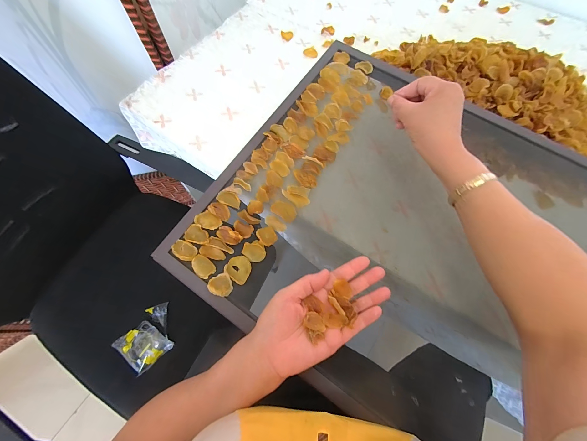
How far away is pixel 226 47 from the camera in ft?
1.734

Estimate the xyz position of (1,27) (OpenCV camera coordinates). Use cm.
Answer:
(-55.1, -36.3, 46.5)

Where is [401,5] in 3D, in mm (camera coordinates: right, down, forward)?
(258, -511, 588)

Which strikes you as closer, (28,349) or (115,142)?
(115,142)

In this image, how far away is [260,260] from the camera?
0.344 metres

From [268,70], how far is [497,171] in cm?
46.0

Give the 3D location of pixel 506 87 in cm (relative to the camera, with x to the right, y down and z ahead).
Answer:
(35.2, -21.9, 40.8)

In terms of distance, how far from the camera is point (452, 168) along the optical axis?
28.4 cm

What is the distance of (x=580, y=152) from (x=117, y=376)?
1.051 m

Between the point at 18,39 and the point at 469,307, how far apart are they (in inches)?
36.50

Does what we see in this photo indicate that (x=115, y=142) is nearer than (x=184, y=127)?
No

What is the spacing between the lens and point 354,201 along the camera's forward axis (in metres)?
0.385

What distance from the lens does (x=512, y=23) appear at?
0.574 metres

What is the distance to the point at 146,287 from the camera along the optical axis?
0.707 m

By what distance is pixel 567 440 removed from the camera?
16.4 cm

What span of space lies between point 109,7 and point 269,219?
52.6 cm

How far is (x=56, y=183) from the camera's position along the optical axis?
62.4cm

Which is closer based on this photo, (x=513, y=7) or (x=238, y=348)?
(x=238, y=348)

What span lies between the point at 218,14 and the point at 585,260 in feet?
2.969

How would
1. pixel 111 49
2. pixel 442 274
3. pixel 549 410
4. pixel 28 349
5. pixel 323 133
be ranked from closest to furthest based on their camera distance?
pixel 549 410
pixel 442 274
pixel 323 133
pixel 111 49
pixel 28 349

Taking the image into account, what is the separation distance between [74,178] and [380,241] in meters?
0.775

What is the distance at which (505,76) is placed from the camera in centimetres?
42.0

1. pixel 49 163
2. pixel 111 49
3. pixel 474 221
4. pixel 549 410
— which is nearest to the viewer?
pixel 549 410
